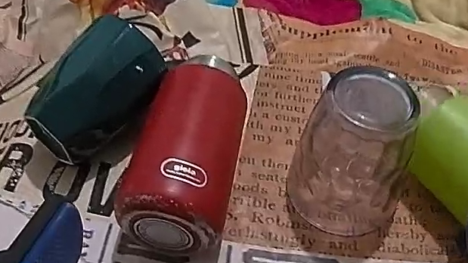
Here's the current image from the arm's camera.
Operator: With x increasing rightward, is the step dx from the dark green cup to the image centre positive?
(A) yes
(B) no
Robot: A
Operator: Treating the picture as a map oriented with north at the top, which is further south: the red flask or the dark green cup?
(A) the red flask
(B) the dark green cup
Robot: A
Operator: To slide the dark green cup to the nearest side edge of the photo, which way should it move, left or right?
(A) left
(B) right
Robot: A
